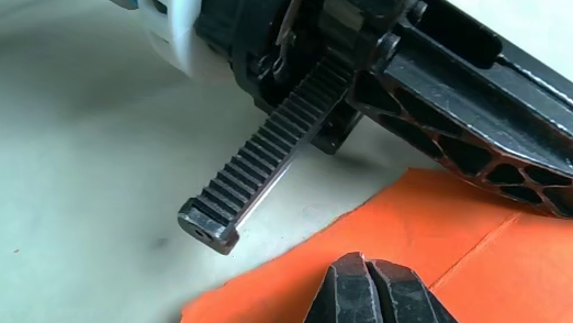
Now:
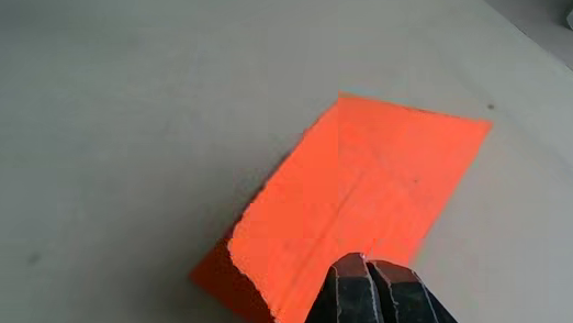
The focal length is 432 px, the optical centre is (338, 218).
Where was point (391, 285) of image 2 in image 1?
on the gripper
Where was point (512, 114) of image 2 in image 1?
out of view
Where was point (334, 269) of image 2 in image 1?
on the gripper
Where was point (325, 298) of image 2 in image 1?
on the gripper
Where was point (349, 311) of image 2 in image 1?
on the gripper
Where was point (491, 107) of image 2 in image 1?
out of view
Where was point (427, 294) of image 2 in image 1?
on the gripper
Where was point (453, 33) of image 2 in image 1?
out of view
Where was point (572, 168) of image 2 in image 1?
out of view
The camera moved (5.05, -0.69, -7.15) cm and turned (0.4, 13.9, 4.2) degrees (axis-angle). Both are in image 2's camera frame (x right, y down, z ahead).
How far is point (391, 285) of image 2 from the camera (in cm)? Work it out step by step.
Same point in image 1: it moves with the camera, so can't triangulate
Depth by eye ~ 7.5 cm
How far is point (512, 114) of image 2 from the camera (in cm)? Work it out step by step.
Same point in image 1: out of view, so can't triangulate
Depth by eye ~ 23.2 cm
